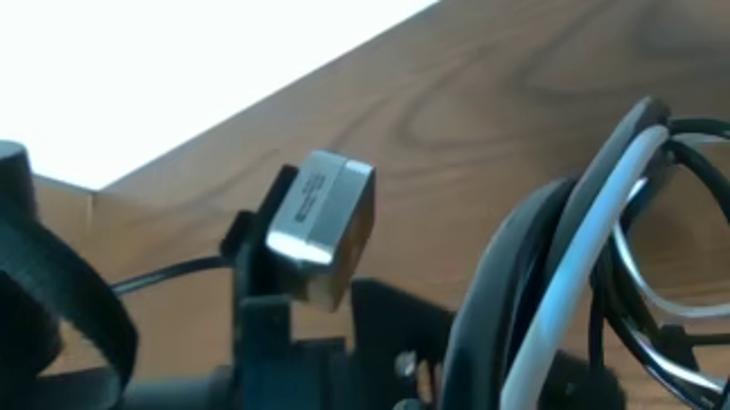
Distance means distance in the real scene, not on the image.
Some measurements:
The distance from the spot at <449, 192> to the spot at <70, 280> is 35.3 centimeters.
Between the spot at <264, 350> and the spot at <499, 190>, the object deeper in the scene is the spot at <499, 190>.
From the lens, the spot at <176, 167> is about 86.4 centimeters away.
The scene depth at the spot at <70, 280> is 18.9 centimeters.
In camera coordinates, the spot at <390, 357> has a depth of 18.6 centimeters.
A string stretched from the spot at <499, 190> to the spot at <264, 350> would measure 31.4 centimeters.
